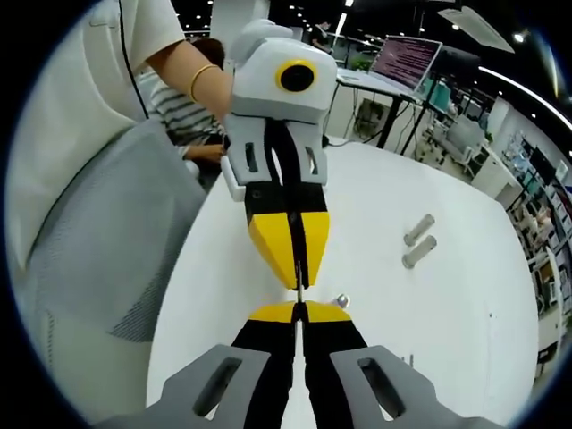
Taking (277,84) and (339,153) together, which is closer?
(277,84)

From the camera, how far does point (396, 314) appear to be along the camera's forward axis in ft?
0.671

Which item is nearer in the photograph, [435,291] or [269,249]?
[269,249]

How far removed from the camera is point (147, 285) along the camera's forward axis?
18.6 centimetres

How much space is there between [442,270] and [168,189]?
46.7 centimetres

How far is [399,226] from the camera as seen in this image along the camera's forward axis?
0.994 ft

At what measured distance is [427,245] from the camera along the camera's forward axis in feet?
0.695

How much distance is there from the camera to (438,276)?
24.6 centimetres

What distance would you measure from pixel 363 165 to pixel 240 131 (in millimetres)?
350

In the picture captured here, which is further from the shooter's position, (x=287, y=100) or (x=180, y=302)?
(x=180, y=302)

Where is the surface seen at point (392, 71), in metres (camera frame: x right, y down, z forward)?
(0.352, -0.529, 0.461)

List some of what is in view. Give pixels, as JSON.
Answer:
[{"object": "thin dark cotter pin", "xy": [299, 286]}]

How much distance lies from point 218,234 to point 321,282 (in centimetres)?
15.1

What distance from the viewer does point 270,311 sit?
3.62 inches

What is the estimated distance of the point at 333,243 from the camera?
0.264m

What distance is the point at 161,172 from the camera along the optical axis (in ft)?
0.695

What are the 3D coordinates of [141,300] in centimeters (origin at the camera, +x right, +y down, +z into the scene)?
(-20.9, 11.2, 17.6)

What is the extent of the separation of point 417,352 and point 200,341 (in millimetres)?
274
